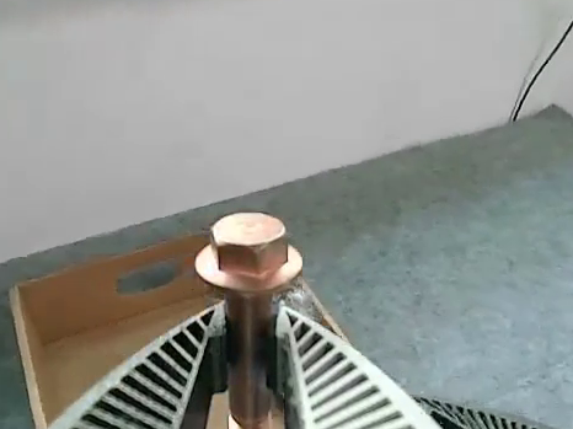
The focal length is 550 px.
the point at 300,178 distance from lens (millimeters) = 621
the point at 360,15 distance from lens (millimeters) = 537
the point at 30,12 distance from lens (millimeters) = 388
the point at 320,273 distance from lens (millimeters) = 495
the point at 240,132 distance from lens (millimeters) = 539
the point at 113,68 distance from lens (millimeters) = 440
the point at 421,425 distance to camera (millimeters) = 87
